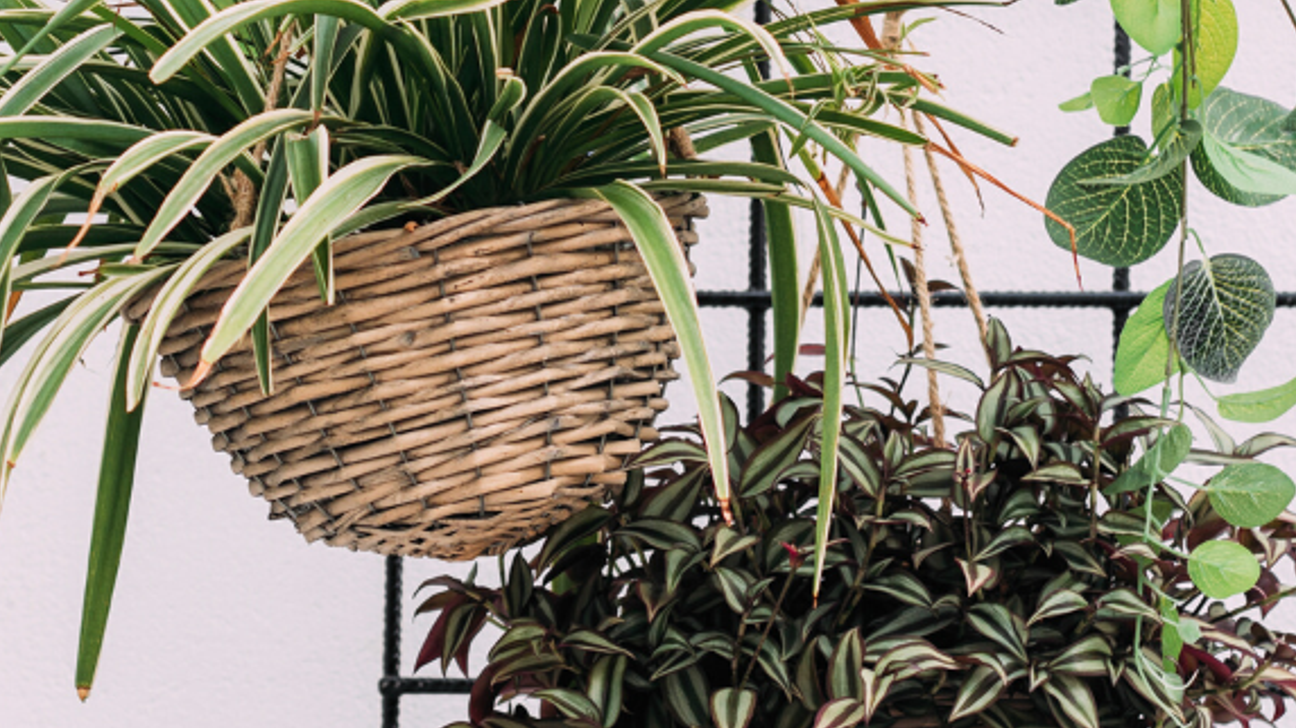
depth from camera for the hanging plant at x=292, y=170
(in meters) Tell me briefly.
That's 1.056 m.
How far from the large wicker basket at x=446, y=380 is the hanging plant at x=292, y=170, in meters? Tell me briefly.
Roughly 0.116 m.
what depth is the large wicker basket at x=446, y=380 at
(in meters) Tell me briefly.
1.088 m from the camera.
